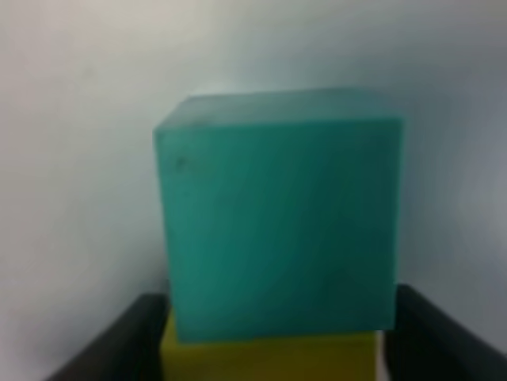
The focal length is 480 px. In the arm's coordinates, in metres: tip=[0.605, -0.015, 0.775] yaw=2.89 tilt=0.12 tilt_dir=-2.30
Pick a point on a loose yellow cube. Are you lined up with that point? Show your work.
Loose yellow cube: at (268, 362)
Spot straight below the gripper: (265, 311)
Error right in the picture ≈ -0.001 m
Error up in the picture ≈ 0.002 m
Picture right, in the arm's axes = (cos(yaw), sin(yaw)) = (cos(2.89), sin(2.89)) = (-0.969, 0.249)
Picture up, in the arm's axes = (-sin(yaw), cos(yaw)) = (-0.249, -0.969)
Move = error right × picture right + error up × picture up = -0.001 × (-0.969, 0.249) + 0.002 × (-0.249, -0.969) = (0.000, -0.002) m
New position = tip + move = (0.605, -0.015) + (0.000, -0.002) = (0.605, -0.017) m
Length of the move = √(0.000² + (-0.002)²) = 0.002 m
Lined up (within 0.02 m)? 0.002 < 0.02, so yes
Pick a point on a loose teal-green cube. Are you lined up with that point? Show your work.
Loose teal-green cube: at (277, 229)
Spot straight below the gripper: (265, 311)
Error right in the picture ≈ -0.001 m
Error up in the picture ≈ 0.031 m
Picture right, in the arm's axes = (cos(yaw), sin(yaw)) = (cos(2.89), sin(2.89)) = (-0.969, 0.249)
Picture up, in the arm's axes = (-sin(yaw), cos(yaw)) = (-0.249, -0.969)
Move = error right × picture right + error up × picture up = -0.001 × (-0.969, 0.249) + 0.031 × (-0.249, -0.969) = (-0.007, -0.030) m
New position = tip + move = (0.605, -0.015) + (-0.007, -0.030) = (0.598, -0.045) m
Length of the move = √((-0.007)² + (-0.030)²) = 0.031 m
Lined up (within 0.02 m)? 0.031 ≥ 0.02, so no
